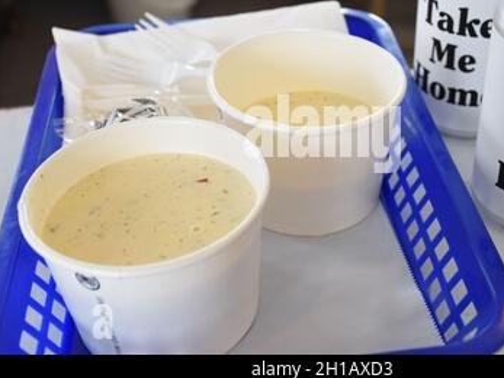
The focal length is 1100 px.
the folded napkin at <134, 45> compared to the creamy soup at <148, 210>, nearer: the creamy soup
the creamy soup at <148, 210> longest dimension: 4 inches
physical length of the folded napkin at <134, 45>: 6 inches
